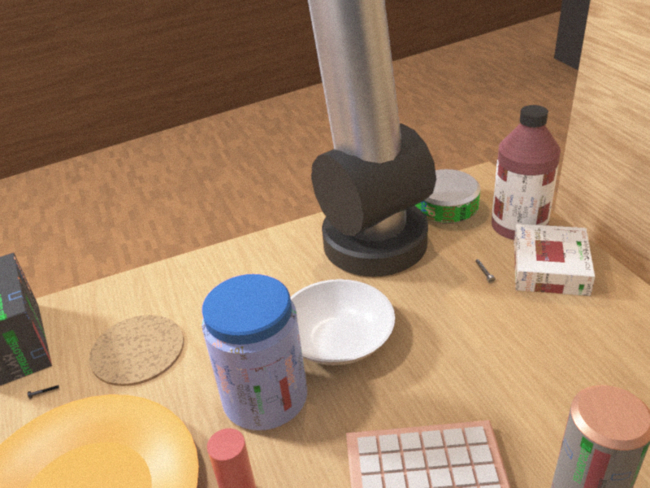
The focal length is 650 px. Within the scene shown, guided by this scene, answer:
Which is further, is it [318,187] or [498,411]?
[318,187]

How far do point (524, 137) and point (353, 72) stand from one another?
8.60 inches

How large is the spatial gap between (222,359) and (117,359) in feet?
0.632

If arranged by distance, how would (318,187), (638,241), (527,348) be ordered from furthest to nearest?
(638,241) → (318,187) → (527,348)

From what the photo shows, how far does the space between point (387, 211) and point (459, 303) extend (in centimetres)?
12.9

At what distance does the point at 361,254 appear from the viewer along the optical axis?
753 mm

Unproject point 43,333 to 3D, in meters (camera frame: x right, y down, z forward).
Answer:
(-0.312, 0.099, 0.723)

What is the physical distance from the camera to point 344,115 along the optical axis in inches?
27.13

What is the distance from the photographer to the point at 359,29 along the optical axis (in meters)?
0.640

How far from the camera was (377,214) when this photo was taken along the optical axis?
72.0 centimetres

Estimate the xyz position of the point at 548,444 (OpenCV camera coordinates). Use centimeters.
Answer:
(19.8, 17.7, 57.6)

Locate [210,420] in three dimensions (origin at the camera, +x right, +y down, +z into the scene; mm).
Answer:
(-109, 168, 624)

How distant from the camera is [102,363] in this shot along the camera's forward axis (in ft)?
2.257

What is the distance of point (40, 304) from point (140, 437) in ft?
0.866

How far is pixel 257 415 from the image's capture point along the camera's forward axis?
0.590 metres

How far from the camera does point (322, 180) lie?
0.750m

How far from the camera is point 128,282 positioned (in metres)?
0.797

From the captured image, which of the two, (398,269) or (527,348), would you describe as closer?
(527,348)

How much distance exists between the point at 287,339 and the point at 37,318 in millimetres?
329

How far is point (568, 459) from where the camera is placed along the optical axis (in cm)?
46.1

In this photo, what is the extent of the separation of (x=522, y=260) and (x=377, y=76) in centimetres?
26.1

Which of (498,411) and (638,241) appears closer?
(498,411)

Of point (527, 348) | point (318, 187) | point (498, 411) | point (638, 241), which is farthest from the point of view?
point (638, 241)
